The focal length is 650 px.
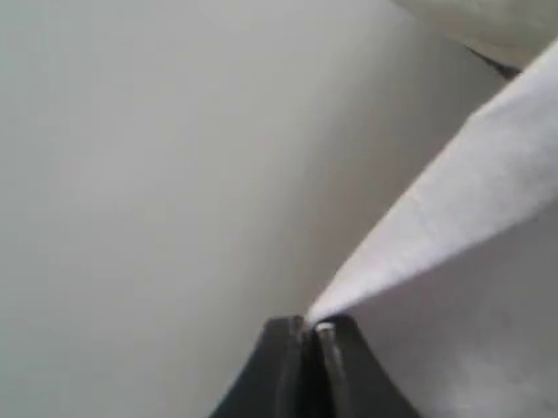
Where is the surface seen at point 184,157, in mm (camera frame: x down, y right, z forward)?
(-34, -62, 427)

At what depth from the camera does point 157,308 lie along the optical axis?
17.45 inches

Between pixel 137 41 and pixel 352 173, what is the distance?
162 mm

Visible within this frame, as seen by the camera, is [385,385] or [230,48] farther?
[230,48]

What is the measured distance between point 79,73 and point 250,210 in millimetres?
139

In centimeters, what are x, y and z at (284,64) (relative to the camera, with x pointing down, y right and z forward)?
(-9.2, 0.4, 41.2)

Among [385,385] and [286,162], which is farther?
[286,162]

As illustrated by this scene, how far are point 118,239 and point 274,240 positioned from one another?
102 mm

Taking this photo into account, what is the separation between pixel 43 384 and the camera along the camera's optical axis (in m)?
0.448

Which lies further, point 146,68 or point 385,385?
point 146,68

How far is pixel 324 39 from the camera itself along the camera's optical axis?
1.342 feet

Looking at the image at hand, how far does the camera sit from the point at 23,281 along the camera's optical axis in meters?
0.437

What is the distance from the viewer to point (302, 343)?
105 mm

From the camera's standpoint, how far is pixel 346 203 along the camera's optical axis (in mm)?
434

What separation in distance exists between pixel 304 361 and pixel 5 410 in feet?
1.342

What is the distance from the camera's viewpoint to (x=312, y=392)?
4.20 inches

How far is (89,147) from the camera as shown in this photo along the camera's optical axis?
1.395ft

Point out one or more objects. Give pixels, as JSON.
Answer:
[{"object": "white T-shirt", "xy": [544, 262]}]
